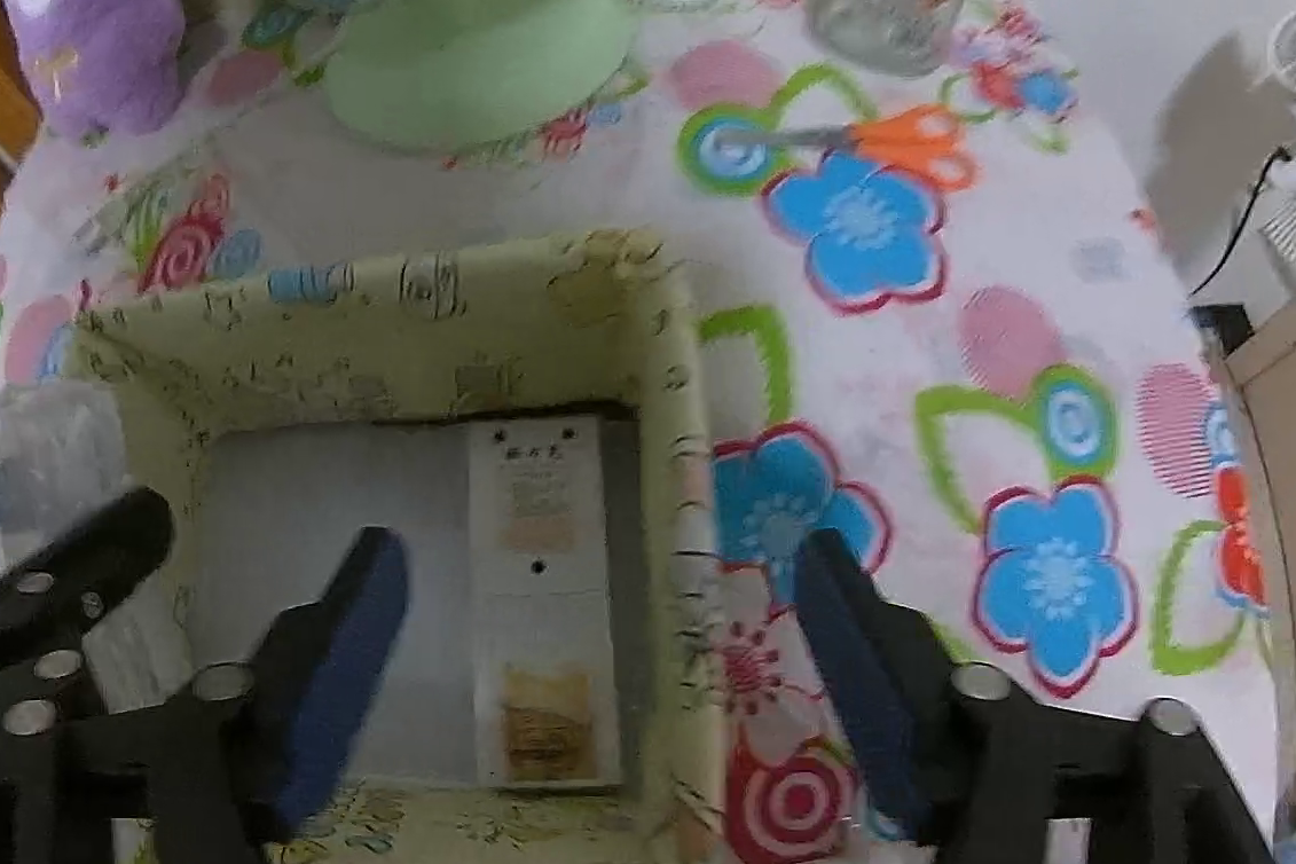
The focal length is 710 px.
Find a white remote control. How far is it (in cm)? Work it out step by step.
Location: (542, 586)
Endpoints: (469, 607), (611, 600)
Size in the image = √((611 - 469)² + (607 - 600)²) = 142 px
Physical size ≈ 4.5 cm
Depth = focal length × physical size / size in the image = 710 × 4.5 / 142 = 22.5 cm
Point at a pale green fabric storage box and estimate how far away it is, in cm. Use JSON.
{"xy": [685, 379], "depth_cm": 16.4}
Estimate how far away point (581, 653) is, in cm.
20.3
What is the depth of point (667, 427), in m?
0.161
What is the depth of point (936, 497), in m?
0.241
